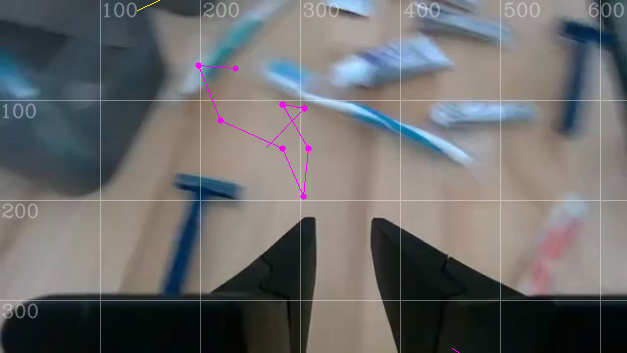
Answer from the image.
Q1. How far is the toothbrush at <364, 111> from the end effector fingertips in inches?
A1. 5.4

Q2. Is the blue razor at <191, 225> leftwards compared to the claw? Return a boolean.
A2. True

